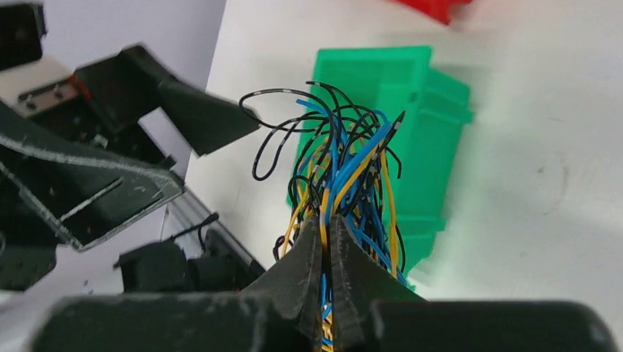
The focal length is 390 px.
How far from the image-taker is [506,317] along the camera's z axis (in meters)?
0.031

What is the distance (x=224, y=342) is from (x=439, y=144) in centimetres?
28.3

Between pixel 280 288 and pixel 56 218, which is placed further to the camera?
pixel 56 218

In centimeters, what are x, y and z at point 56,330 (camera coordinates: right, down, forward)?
(-2.1, 1.3, 3.3)

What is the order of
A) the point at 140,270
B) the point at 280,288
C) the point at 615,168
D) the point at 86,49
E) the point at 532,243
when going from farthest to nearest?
the point at 86,49
the point at 140,270
the point at 532,243
the point at 615,168
the point at 280,288

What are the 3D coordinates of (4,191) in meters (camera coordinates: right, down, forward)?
(-0.220, 0.011, 0.287)

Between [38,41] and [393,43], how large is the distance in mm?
289

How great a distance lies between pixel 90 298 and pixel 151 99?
0.300 m

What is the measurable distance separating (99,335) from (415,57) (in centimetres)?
26.0

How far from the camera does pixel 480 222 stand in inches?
11.50

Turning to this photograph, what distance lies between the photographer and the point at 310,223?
0.430 ft

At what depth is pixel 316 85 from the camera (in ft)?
1.139

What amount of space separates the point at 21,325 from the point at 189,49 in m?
0.487

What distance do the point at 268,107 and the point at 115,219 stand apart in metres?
0.335

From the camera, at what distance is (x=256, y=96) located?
1.880ft

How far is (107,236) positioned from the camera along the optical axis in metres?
0.242

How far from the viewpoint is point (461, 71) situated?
317mm

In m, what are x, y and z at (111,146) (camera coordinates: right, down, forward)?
(-0.140, -0.021, 0.279)

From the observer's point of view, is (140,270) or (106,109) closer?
(106,109)

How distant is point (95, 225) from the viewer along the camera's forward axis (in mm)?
240

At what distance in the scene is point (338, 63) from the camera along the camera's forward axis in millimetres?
330

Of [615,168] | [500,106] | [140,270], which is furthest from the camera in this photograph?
[140,270]

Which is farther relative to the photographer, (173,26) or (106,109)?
(173,26)
